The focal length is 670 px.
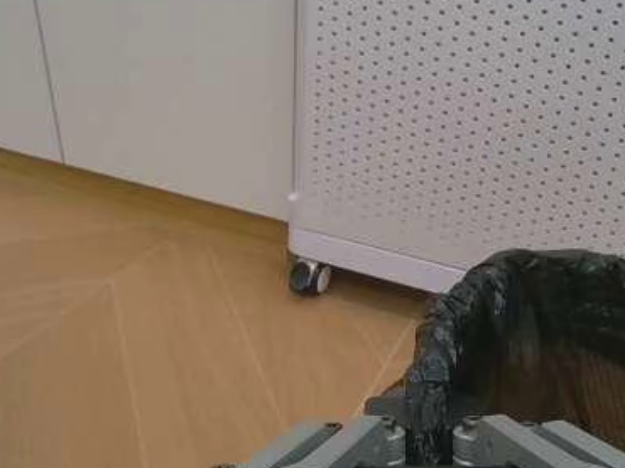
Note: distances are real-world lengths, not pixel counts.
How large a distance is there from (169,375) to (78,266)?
0.924 feet

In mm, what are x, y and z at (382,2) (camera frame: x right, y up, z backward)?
(75, 243, -701)

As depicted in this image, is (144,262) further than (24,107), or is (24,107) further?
(24,107)

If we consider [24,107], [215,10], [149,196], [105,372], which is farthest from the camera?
[149,196]

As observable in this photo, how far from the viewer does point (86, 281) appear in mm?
938

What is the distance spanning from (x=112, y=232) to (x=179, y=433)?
0.450 m

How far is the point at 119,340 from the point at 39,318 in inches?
4.49

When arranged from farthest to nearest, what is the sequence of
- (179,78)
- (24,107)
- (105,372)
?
(24,107) > (179,78) > (105,372)

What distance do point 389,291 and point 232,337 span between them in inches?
9.12

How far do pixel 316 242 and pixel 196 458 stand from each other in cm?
32.0

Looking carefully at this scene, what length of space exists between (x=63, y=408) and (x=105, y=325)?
5.73 inches

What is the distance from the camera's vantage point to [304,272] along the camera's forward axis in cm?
89.1

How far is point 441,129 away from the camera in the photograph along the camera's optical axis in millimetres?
732

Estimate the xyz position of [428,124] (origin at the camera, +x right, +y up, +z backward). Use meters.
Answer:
(0.130, 0.122, -0.736)

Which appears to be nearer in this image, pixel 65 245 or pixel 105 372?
pixel 105 372

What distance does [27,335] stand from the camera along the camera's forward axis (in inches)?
32.86

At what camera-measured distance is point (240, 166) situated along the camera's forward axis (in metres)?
0.936

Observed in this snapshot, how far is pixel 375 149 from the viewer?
778mm

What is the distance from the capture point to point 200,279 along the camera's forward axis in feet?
3.109

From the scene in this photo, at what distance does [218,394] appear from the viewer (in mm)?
748

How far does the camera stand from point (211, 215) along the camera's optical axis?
1.110 meters

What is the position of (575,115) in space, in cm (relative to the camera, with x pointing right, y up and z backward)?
(27.0, 12.2, -66.0)

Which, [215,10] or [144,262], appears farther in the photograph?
[144,262]
